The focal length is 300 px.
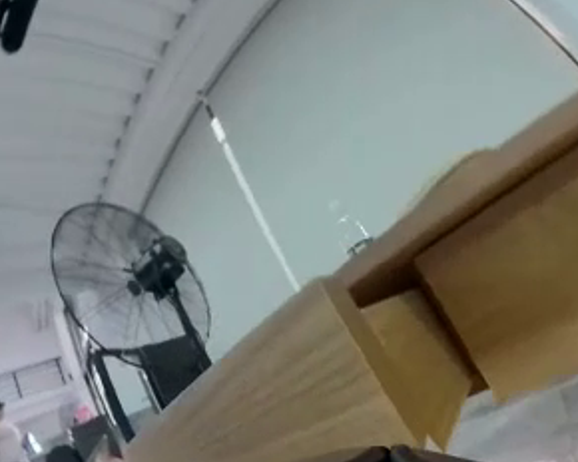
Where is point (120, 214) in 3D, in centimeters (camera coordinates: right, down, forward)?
(-76.8, -9.4, 140.4)

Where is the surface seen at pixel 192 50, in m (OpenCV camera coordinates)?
(-0.794, -1.378, 2.315)

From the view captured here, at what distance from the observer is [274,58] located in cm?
203.8

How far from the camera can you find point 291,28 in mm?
1948

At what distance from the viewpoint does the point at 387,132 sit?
4.751 ft

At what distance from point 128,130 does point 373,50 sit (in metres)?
2.330

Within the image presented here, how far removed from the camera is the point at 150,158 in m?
2.947

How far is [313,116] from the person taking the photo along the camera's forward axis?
5.812ft

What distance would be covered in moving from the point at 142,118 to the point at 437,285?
9.863 feet

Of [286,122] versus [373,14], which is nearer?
[373,14]

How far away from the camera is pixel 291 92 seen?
1901 mm

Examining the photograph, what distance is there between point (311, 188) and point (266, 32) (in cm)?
127.5

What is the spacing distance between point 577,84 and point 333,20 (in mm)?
1390

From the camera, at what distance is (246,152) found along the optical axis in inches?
85.03

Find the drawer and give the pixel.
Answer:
(270, 381)

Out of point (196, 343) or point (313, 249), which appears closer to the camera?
point (196, 343)

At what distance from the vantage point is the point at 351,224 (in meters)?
1.567

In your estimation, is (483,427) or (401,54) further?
(401,54)
